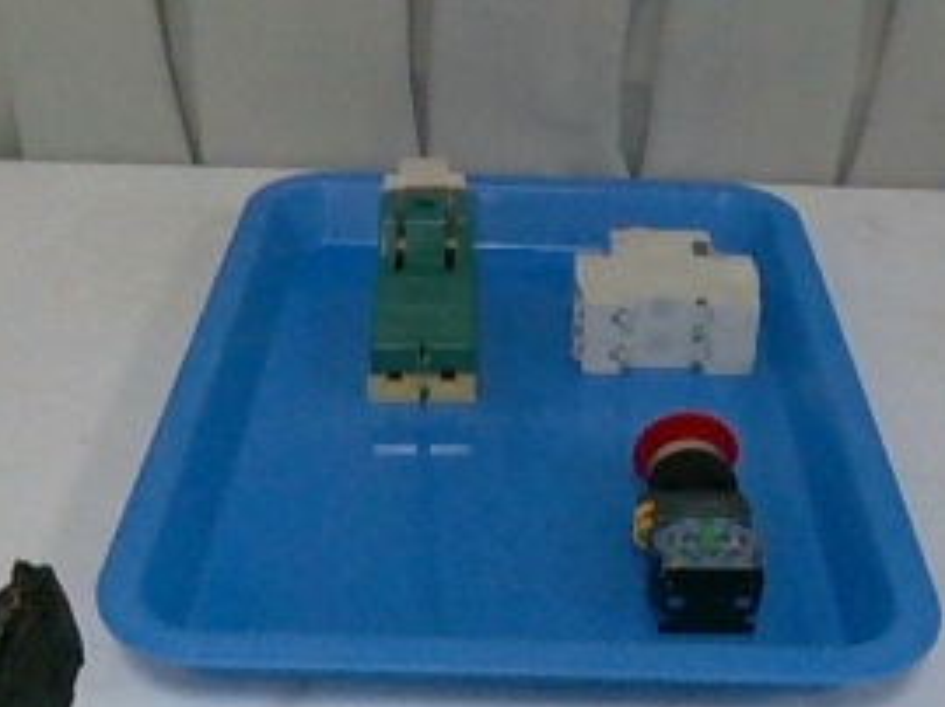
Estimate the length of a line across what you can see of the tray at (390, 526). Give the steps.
Physical size ≈ 26.0 cm
Opposite edges: (162, 420), (880, 436)
Size in the image = √((880 - 162)² + (436 - 420)²) = 718 px
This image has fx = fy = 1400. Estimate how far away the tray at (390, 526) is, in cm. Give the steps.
Distance = focal length · physical size / size in the image = 1400 · 26.0 / 718 = 50.7 cm
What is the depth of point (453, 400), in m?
0.57
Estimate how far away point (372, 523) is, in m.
0.51
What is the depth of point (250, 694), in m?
0.44
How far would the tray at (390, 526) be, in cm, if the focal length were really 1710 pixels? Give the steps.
Distance = focal length · physical size / size in the image = 1710 · 26.0 / 718 = 61.9 cm
